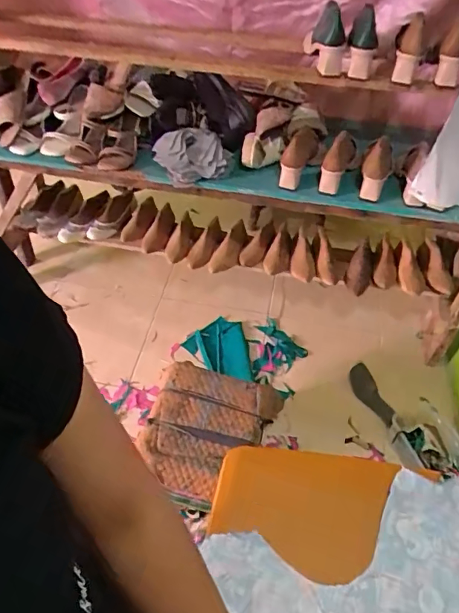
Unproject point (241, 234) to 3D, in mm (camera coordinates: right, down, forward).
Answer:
(43, -249, 1675)

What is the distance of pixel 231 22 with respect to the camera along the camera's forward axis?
4.522 feet

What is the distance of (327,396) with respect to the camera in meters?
1.524

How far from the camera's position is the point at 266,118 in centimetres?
126.5

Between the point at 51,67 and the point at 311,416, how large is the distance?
1.307m

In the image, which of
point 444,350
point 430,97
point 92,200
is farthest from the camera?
point 92,200

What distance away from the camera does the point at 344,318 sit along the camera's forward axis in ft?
5.890

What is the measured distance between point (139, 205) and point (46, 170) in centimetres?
47.4

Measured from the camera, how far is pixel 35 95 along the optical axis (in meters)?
1.360

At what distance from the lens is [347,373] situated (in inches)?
62.40

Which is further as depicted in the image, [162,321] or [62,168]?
[162,321]

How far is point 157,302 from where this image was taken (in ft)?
6.092

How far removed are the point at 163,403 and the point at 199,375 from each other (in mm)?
121

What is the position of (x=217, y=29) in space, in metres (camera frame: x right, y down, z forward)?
(-0.036, -0.807, 1.404)

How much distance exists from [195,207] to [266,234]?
0.507 metres

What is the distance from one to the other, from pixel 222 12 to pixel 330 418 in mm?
1219

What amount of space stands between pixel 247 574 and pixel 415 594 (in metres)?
0.190

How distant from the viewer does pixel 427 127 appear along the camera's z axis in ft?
4.665

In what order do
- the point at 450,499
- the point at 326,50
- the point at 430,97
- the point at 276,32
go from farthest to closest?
the point at 276,32
the point at 430,97
the point at 326,50
the point at 450,499

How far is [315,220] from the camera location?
2132mm

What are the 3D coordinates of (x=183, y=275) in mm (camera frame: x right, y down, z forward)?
(-181, -121, 1908)

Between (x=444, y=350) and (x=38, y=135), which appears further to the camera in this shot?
(x=444, y=350)

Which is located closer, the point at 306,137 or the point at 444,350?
the point at 306,137
